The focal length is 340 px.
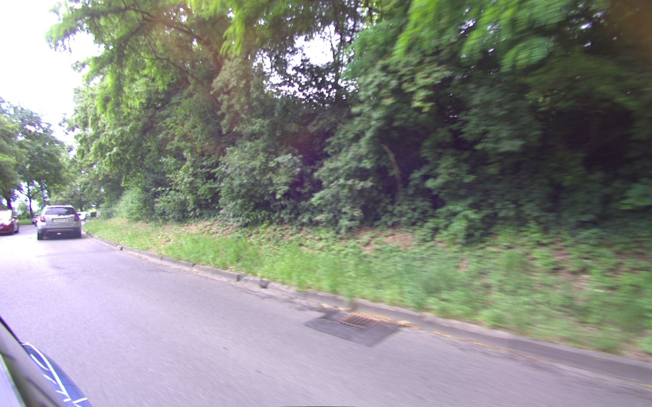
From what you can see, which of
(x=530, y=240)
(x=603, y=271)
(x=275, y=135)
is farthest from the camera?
(x=275, y=135)

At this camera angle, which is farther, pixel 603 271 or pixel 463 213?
pixel 463 213

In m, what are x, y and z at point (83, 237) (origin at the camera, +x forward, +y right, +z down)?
(18.15, -12.73, 1.84)

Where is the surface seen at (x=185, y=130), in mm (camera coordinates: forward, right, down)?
(13759, -5500, -2855)

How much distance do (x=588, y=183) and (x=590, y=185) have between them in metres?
0.06

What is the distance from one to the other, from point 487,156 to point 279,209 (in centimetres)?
533

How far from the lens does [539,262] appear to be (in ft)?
15.2

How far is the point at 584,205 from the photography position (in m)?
5.12

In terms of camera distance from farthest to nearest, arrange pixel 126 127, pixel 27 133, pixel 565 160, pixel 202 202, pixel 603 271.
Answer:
pixel 27 133
pixel 126 127
pixel 202 202
pixel 565 160
pixel 603 271

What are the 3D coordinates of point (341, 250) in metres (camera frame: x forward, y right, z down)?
(6.88, 0.43, 0.95)

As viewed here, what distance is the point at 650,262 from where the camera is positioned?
13.1 ft

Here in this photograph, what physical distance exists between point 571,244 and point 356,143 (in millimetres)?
3977

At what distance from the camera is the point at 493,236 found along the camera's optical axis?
558 centimetres

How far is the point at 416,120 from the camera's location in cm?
563

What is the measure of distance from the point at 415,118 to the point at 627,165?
326 cm

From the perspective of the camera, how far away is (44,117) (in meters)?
48.6

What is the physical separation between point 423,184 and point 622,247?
317cm

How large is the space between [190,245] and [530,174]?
8193 mm

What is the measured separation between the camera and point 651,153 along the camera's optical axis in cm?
576

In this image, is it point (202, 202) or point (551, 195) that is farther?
point (202, 202)

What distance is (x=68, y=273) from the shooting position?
7.81m

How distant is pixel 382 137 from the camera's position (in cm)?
632

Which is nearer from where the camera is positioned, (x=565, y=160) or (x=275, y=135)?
(x=565, y=160)
